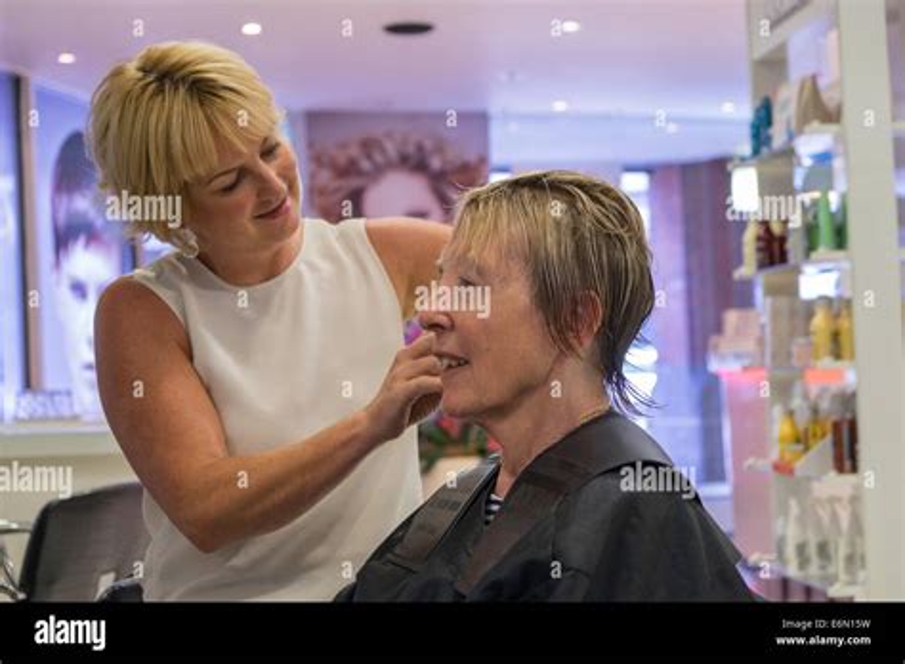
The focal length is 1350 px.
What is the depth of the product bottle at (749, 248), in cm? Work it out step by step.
Edge pixels: (750, 220), (748, 276)
Real span ≈ 17.0 cm
Span in pixels = sqrt((750 - 748)^2 + (276 - 220)^2) = 56 px
Depth = focal length * real span / span in pixels = 1350 * 17.0 / 56 = 409.8 cm
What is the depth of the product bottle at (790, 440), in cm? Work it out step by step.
Edge pixels: (788, 408), (791, 465)
Real span ≈ 16.4 cm
Span in pixels = sqrt((791 - 788)^2 + (465 - 408)^2) = 57 px
Depth = focal length * real span / span in pixels = 1350 * 16.4 / 57 = 388.4 cm
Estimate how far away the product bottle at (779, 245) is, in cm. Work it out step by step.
Edge pixels: (777, 219), (781, 264)
Real span ≈ 13.0 cm
Span in pixels = sqrt((781 - 777)^2 + (264 - 219)^2) = 45 px
Depth = focal length * real span / span in pixels = 1350 * 13.0 / 45 = 390.0 cm
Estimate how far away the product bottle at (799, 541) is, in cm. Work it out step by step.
Edge pixels: (797, 498), (797, 576)
Real span ≈ 22.6 cm
Span in pixels = 576 - 498 = 78 px
Depth = focal length * real span / span in pixels = 1350 * 22.6 / 78 = 391.2 cm
